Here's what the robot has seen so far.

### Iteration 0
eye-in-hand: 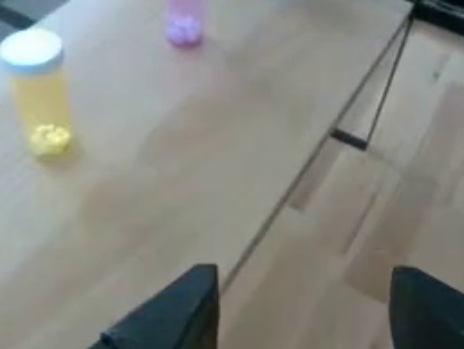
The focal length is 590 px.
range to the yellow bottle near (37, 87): 261 millimeters

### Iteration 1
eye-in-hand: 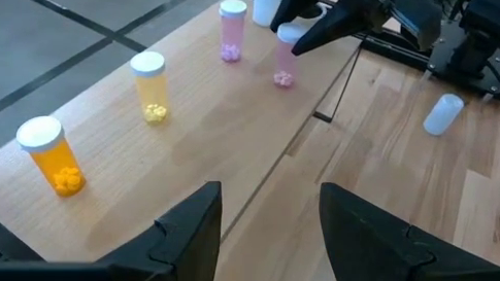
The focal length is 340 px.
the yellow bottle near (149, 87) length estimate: 62 millimeters
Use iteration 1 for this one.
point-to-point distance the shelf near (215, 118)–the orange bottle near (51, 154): 138 millimeters
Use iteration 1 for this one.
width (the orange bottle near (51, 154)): 24 millimeters
